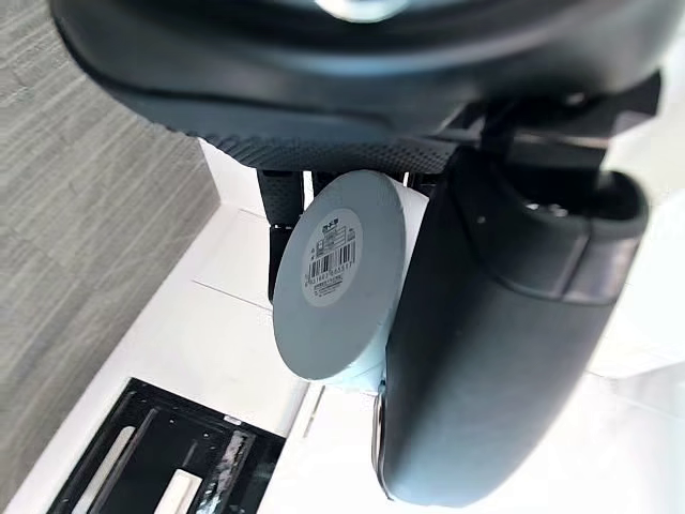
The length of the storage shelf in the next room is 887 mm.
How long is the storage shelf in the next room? The storage shelf in the next room is 887 mm long.
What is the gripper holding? A pale cylinder-shaped object with a barcode label
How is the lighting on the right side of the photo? Very bright and overexposed
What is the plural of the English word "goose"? Geese
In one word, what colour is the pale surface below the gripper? White
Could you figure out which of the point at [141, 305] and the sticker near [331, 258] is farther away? point at [141, 305]
